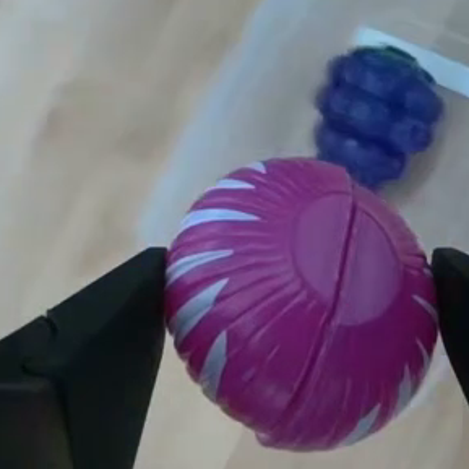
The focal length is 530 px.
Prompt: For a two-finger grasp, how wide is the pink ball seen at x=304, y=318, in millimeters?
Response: 53 mm.

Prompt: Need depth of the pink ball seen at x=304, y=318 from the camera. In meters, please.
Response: 0.086 m.

